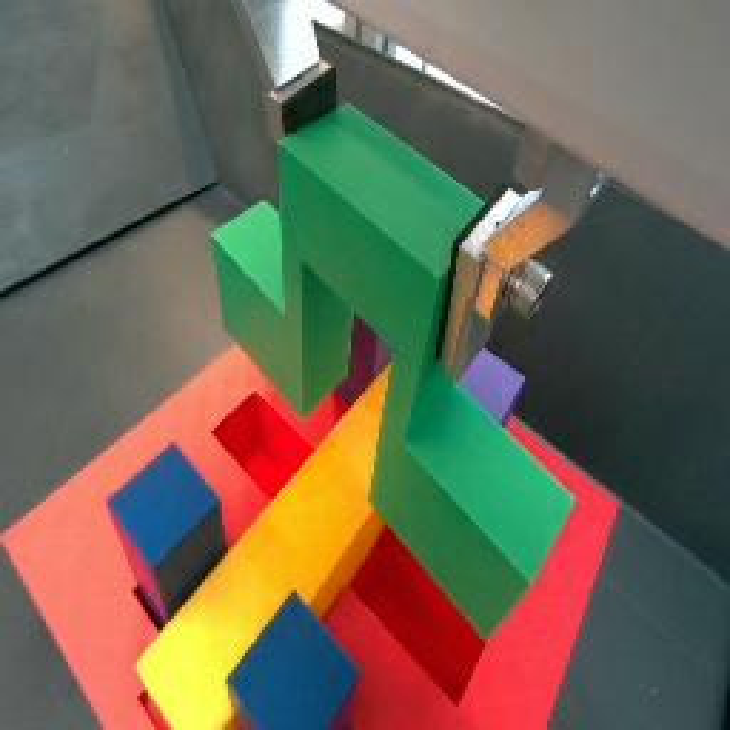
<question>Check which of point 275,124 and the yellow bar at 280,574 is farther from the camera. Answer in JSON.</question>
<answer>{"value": "yellow bar at 280,574"}</answer>
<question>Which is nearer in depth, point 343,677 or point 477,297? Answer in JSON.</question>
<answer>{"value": "point 477,297"}</answer>
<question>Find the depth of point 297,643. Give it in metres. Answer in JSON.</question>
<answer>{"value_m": 0.143}</answer>
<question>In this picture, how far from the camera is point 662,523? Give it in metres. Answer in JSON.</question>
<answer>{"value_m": 0.307}</answer>
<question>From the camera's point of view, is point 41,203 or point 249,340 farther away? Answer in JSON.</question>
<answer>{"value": "point 41,203"}</answer>
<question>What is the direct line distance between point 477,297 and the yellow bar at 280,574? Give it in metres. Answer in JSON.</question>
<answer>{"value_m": 0.125}</answer>
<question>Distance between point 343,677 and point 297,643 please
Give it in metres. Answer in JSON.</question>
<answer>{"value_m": 0.017}</answer>
